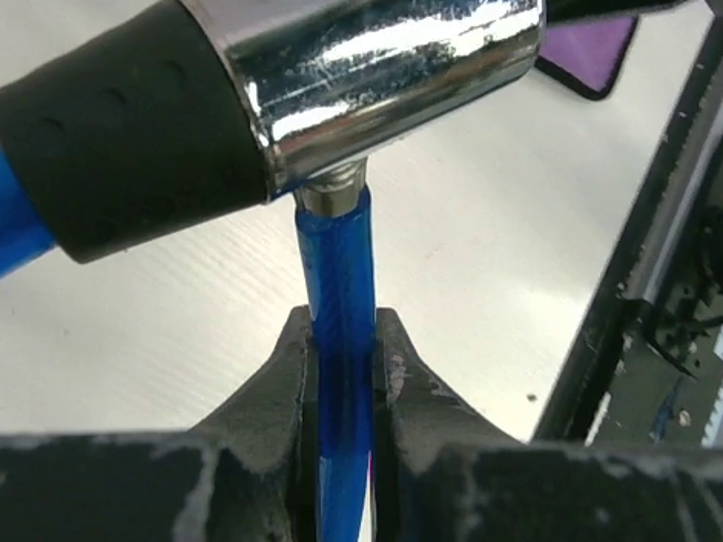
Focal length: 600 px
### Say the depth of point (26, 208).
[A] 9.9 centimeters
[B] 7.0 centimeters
B

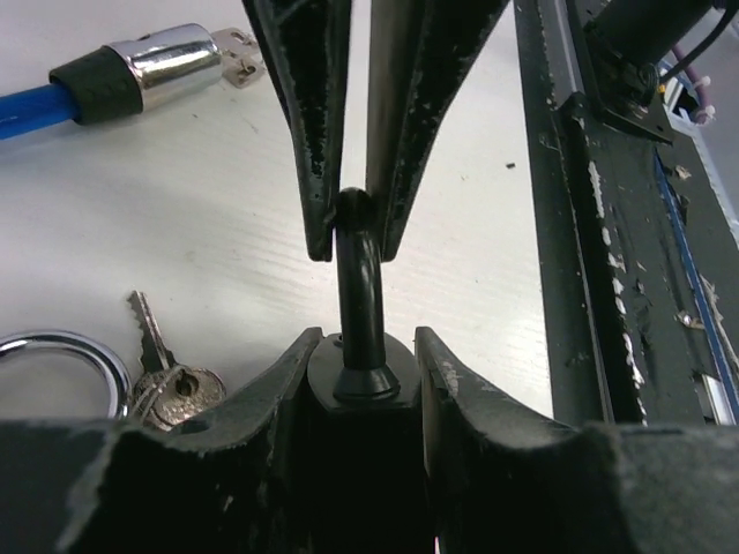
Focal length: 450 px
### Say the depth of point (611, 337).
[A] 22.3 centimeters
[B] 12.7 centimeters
A

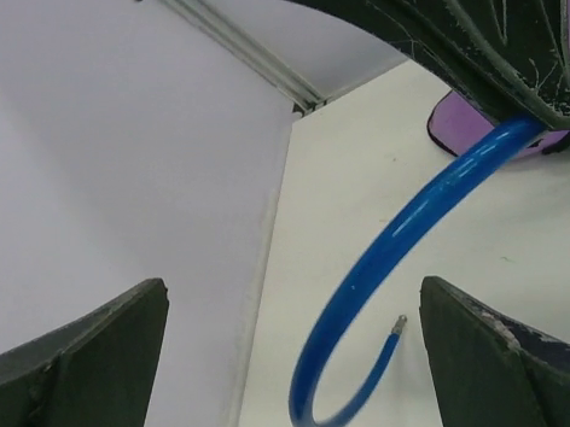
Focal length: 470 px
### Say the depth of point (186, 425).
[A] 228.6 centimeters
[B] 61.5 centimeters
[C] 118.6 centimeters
B

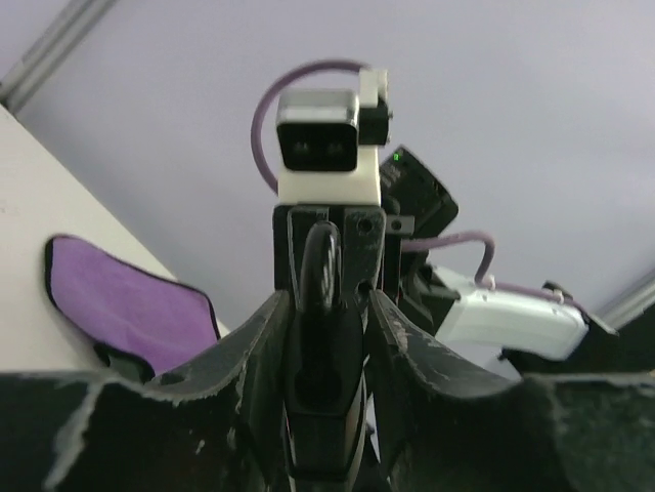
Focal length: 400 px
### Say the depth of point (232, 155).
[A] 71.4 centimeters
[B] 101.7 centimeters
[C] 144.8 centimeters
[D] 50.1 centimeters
A

